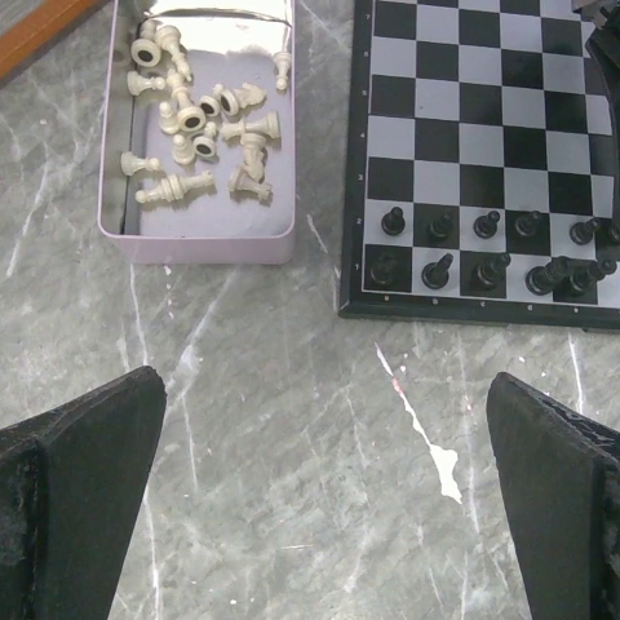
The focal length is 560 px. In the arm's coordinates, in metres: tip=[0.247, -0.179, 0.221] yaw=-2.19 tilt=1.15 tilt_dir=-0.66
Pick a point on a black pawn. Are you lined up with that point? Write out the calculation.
Black pawn: pixel (437, 271)
Where the gripper would land if it went straight down: (306, 425)
Gap right in the picture ≈ 0.078 m
Gap up in the picture ≈ 0.094 m
Picture right, in the arm's axes = (cos(yaw), sin(yaw)) = (cos(-2.19), sin(-2.19)) = (-0.580, -0.814)
Picture up, in the arm's axes = (-sin(yaw), cos(yaw)) = (0.814, -0.580)
Move = gap right * picture right + gap up * picture up = 0.078 * (-0.580, -0.814) + 0.094 * (0.814, -0.580) = (0.031, -0.118) m
Target = tip + move = (0.247, -0.179) + (0.031, -0.118) = (0.278, -0.297) m
Distance to move = sqrt(0.031^2 + (-0.118)^2) = 0.122 m
Lined up (within 0.02 m)? 0.122 >= 0.02, so no
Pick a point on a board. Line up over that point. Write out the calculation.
Board: pixel (482, 129)
Where the gripper would land if it went straight down: (306, 425)
Gap right in the picture ≈ 0.118 m
Gap up in the picture ≈ 0.205 m
Picture right, in the arm's axes = (cos(yaw), sin(yaw)) = (cos(-2.19), sin(-2.19)) = (-0.580, -0.814)
Picture up, in the arm's axes = (-sin(yaw), cos(yaw)) = (0.814, -0.580)
Move = gap right * picture right + gap up * picture up = 0.118 * (-0.580, -0.814) + 0.205 * (0.814, -0.580) = (0.098, -0.215) m
Target = tip + move = (0.247, -0.179) + (0.098, -0.215) = (0.345, -0.394) m
Distance to move = sqrt(0.098^2 + (-0.215)^2) = 0.236 m
Lined up already (within 0.02 m)? 0.236 >= 0.02, so no
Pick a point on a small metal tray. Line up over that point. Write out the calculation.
Small metal tray: pixel (243, 222)
Where the gripper would land if it went straight down: (306, 425)
Gap right in the picture ≈ -0.047 m
Gap up in the picture ≈ 0.136 m
Picture right, in the arm's axes = (cos(yaw), sin(yaw)) = (cos(-2.19), sin(-2.19)) = (-0.580, -0.814)
Picture up, in the arm's axes = (-sin(yaw), cos(yaw)) = (0.814, -0.580)
Move = gap right * picture right + gap up * picture up = -0.047 * (-0.580, -0.814) + 0.136 * (0.814, -0.580) = (0.138, -0.041) m
Target = tip + move = (0.247, -0.179) + (0.138, -0.041) = (0.385, -0.220) m
Distance to move = sqrt(0.138^2 + (-0.041)^2) = 0.144 m
Lined up already (within 0.02 m)? 0.144 >= 0.02, so no
